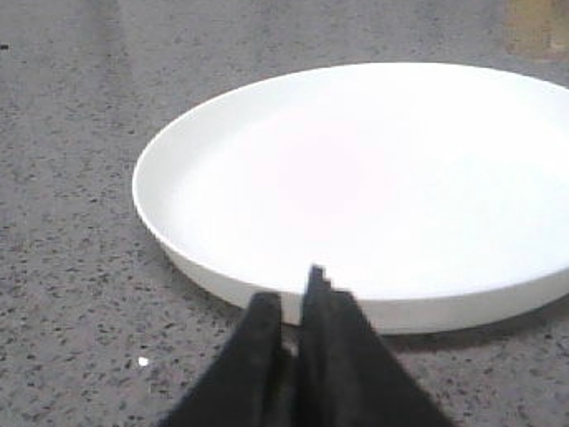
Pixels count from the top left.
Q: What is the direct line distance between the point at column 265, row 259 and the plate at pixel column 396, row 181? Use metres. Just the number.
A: 0.072
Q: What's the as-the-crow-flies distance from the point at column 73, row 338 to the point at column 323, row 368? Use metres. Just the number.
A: 0.165
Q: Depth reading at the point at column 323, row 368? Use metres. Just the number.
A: 0.097
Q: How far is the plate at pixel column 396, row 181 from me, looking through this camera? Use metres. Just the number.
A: 0.316
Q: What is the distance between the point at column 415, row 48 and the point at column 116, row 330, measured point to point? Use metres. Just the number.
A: 0.283
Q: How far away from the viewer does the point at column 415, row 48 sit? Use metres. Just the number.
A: 0.465
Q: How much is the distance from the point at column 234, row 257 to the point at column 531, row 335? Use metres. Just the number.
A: 0.099
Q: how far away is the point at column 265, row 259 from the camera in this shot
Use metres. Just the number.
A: 0.273
